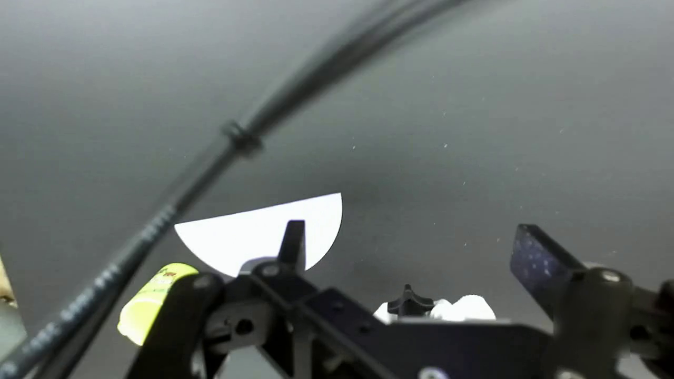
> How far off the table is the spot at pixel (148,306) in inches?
Approx. 3.4 inches
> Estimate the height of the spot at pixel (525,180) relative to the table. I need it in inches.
Approx. 0.0 inches
